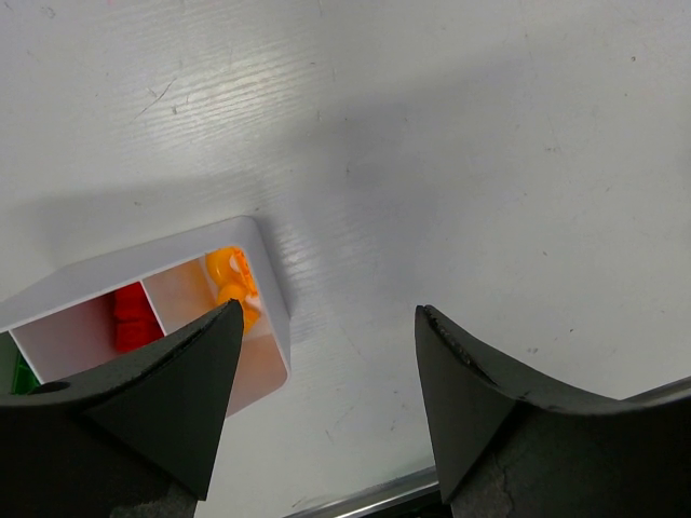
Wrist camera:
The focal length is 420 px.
Query: Is pixel (x=23, y=137) nearer the camera than pixel (x=282, y=496) is? Answer yes or no.
Result: yes
Query: Which is the more faraway one, pixel (x=270, y=471) or pixel (x=444, y=95)?
Result: pixel (x=270, y=471)
Query: camera to pixel (x=421, y=468) distance pls
A rough figure will do.
Result: approximately 0.38 m
